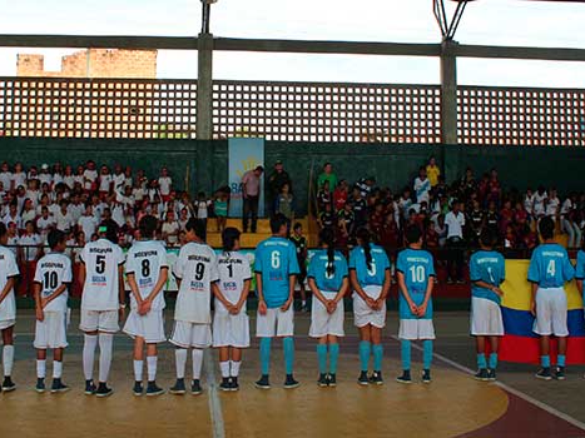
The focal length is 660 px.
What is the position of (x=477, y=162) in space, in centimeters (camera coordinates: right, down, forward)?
(634, -195, 2279)

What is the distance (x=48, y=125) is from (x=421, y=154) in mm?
12611

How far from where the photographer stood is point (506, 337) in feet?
30.3

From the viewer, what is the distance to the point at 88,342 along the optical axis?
7441mm

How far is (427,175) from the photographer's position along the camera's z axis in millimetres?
21853

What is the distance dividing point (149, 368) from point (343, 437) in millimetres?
2645

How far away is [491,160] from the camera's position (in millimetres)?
22861

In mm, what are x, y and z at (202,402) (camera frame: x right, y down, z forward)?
(-989, 2011, 7144)

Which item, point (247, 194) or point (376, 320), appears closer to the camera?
point (376, 320)

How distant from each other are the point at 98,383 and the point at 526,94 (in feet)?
65.0

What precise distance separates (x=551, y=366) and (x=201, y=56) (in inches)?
622

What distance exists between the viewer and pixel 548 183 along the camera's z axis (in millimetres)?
23274

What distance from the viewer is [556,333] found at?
339 inches

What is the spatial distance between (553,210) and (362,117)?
681 centimetres

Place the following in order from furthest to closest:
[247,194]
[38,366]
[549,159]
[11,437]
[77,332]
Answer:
[549,159] → [247,194] → [77,332] → [38,366] → [11,437]

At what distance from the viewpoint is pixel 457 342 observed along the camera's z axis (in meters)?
11.9

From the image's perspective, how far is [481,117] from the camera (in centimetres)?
2302

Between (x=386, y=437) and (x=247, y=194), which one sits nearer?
(x=386, y=437)

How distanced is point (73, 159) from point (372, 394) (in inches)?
643

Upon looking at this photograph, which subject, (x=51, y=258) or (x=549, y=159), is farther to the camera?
(x=549, y=159)

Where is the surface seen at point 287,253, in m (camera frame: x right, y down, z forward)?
(-0.06, 0.43, 8.10)

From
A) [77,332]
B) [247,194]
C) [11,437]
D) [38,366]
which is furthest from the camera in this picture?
[247,194]

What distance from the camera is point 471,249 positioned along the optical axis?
1687cm
